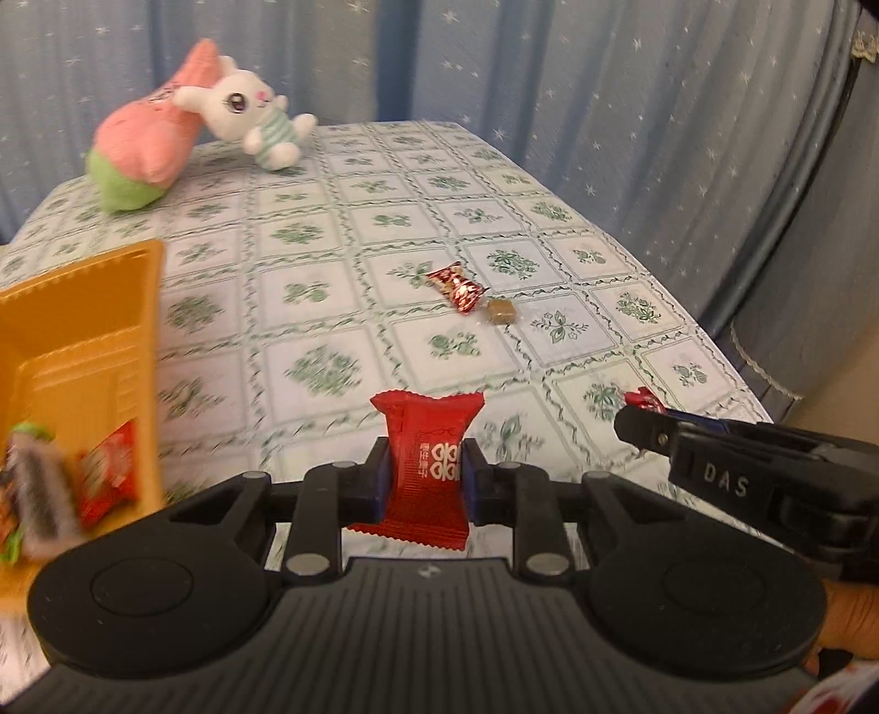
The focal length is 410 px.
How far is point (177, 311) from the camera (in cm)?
30.5
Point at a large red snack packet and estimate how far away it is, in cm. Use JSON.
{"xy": [426, 427], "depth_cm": 14.8}
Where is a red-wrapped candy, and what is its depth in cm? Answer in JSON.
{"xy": [450, 278], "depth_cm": 34.7}
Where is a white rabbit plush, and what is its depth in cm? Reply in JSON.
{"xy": [239, 107], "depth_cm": 40.1}
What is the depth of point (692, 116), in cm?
76.4
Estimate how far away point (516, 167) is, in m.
0.570
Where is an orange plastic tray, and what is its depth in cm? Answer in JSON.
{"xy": [77, 328], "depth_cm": 25.6}
